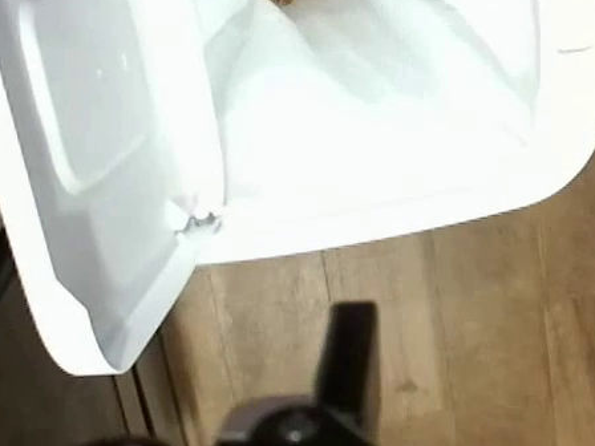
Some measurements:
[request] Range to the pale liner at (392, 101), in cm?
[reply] 85.6
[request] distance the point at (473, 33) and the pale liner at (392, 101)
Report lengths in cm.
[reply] 9.2
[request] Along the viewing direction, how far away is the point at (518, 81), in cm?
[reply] 75.4
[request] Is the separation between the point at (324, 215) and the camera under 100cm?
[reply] yes
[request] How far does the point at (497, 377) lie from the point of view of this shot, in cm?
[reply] 139.6
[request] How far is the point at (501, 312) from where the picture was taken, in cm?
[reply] 136.2
